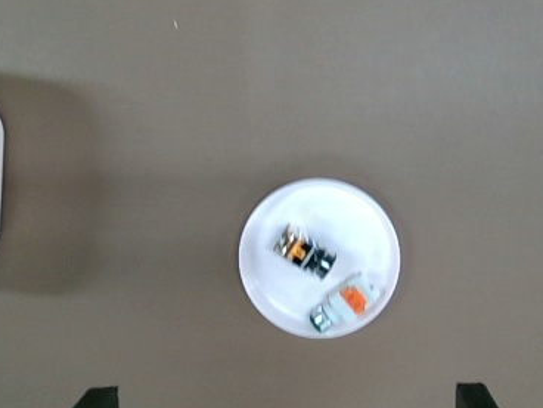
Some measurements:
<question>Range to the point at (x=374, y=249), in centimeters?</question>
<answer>about 65.4 cm</answer>
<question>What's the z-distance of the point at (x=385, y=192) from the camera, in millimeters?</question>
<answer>about 649 mm</answer>
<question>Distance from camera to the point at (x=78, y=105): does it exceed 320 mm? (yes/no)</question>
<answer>yes</answer>
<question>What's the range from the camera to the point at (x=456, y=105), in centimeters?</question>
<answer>about 62.3 cm</answer>
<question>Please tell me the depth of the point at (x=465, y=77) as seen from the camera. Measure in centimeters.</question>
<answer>about 61.6 cm</answer>
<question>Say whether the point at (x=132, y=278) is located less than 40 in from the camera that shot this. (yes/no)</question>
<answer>yes</answer>
